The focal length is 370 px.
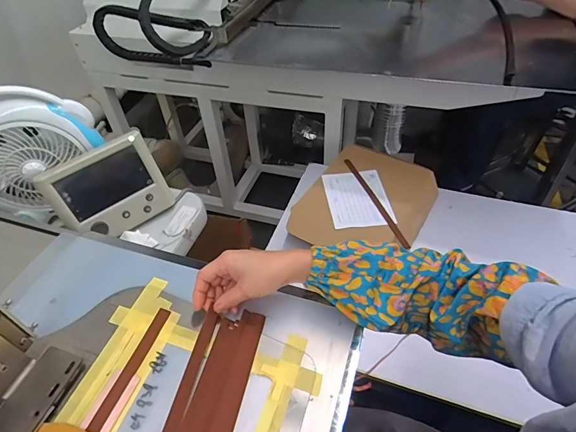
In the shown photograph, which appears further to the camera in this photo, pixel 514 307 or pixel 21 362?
pixel 21 362

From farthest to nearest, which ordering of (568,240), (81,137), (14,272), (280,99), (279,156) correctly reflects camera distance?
(279,156) → (280,99) → (568,240) → (81,137) → (14,272)

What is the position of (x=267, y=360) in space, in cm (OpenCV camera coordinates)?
(-2.4, 16.8, 42.8)

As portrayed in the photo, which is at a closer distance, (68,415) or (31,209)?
(68,415)

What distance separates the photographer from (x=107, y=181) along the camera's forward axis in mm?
688

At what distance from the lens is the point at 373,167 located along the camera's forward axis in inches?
43.09

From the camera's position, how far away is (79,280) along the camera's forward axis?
1.733 feet

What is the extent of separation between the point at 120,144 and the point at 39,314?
12.83 inches

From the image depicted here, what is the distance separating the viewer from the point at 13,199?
2.302 feet

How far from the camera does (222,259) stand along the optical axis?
0.44 m

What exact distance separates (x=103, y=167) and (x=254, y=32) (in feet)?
2.39

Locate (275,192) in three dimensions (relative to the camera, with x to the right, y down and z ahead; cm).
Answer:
(-6.4, -12.5, 190.3)

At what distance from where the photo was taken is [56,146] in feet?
2.19

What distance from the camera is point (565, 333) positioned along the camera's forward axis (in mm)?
299

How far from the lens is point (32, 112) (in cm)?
62.7

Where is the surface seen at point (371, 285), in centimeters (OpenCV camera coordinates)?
(9.3, 7.8, 41.6)

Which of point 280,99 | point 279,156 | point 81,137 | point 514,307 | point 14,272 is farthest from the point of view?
point 279,156

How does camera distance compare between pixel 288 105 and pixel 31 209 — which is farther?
pixel 288 105

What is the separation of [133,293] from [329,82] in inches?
30.14

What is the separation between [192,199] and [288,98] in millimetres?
523

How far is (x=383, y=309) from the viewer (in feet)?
1.39

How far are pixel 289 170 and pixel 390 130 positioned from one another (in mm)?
574

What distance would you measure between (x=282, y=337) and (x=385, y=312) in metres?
0.13
